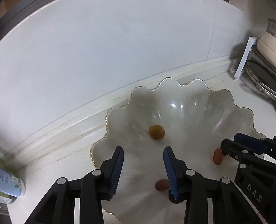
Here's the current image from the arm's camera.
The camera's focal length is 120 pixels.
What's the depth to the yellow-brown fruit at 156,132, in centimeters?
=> 20.1 centimeters
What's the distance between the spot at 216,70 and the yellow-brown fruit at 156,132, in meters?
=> 0.284 meters
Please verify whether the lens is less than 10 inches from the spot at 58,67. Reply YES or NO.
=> YES
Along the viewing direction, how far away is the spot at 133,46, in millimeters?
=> 175 millimeters
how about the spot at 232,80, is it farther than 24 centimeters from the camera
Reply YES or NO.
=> YES
